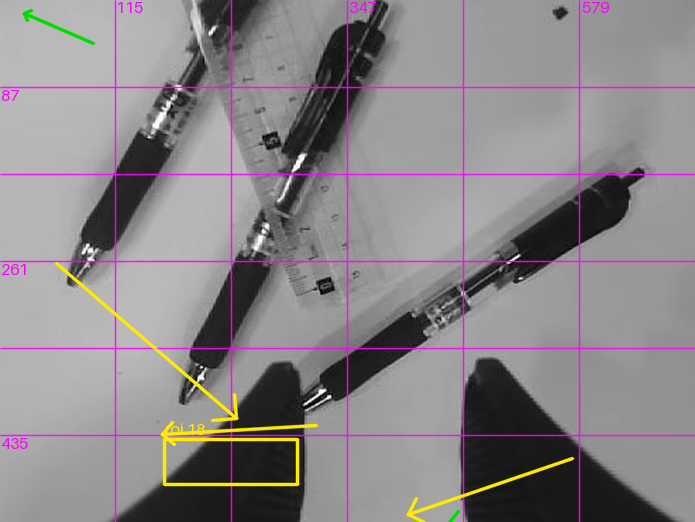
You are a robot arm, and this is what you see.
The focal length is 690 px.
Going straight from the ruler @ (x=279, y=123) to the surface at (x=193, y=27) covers 1.6 inches.
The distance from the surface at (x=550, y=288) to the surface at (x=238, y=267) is 4.3 inches.
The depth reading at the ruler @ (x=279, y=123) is 8.7 inches.
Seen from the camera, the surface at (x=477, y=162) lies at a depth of 9.2 inches.
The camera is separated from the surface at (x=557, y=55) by 9.1 inches.
